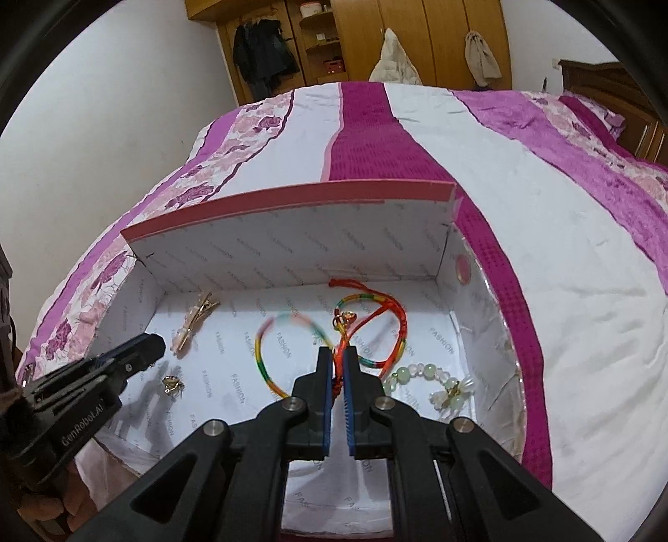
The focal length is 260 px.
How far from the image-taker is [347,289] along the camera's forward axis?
7.65 inches

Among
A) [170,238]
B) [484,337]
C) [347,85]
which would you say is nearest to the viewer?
[484,337]

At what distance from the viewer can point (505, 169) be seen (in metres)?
0.308

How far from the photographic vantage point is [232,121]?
2.817ft

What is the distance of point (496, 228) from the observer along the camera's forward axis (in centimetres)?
21.1

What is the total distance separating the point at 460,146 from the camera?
1.329ft

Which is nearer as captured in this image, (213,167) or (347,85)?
(213,167)

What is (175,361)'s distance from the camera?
6.64 inches

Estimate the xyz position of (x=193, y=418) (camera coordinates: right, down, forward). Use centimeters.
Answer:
(-9.4, 8.6, 13.5)

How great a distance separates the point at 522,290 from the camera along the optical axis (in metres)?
0.158

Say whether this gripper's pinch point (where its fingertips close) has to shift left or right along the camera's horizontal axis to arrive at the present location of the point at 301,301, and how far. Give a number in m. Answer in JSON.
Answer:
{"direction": "left", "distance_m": 0.026}

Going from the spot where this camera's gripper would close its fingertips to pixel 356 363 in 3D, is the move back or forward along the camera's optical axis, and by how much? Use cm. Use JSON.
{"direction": "back", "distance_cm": 2.5}

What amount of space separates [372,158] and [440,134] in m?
0.255

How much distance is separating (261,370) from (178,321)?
10.5 cm

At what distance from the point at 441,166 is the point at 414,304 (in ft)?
0.911

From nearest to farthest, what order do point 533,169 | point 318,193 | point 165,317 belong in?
point 318,193, point 165,317, point 533,169

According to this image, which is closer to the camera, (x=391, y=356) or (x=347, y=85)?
(x=391, y=356)

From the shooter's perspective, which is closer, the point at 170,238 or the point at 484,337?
the point at 484,337

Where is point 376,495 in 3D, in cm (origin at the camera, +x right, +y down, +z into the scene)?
(2.1, 10.3, 9.6)

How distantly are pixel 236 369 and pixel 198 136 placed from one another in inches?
46.73

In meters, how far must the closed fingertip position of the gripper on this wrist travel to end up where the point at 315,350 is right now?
0.035

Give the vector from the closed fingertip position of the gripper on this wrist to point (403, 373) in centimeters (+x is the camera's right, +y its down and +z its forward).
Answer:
(3.9, 1.2, 0.9)

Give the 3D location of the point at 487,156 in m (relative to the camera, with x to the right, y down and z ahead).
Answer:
(0.278, -0.243, 0.358)

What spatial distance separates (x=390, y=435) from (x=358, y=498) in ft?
0.222

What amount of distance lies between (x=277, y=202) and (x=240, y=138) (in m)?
0.847

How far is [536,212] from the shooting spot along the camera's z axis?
0.222 meters

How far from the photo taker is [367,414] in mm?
75
